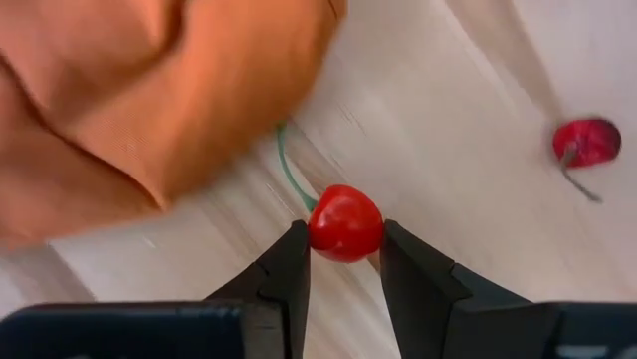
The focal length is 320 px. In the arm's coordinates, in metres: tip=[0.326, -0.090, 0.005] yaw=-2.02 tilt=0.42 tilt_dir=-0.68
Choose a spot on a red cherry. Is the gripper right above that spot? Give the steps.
Red cherry: pixel (346, 223)
Spot straight below the gripper: (350, 238)
Error right in the picture ≈ -0.004 m
Error up in the picture ≈ 0.005 m
Picture right, in the arm's axes = (cos(yaw), sin(yaw)) = (cos(-2.02), sin(-2.02)) = (-0.434, -0.901)
Picture up, in the arm's axes = (-sin(yaw), cos(yaw)) = (0.901, -0.434)
Move = error right × picture right + error up × picture up = -0.004 × (-0.434, -0.901) + 0.005 × (0.901, -0.434) = (0.006, 0.001) m
Goal = tip + move = (0.326, -0.090) + (0.006, 0.001) = (0.332, -0.089) m
Length of the move = √(0.006² + 0.001²) = 0.006 m
Lined up (within 0.02 m)? 0.006 < 0.02, so yes
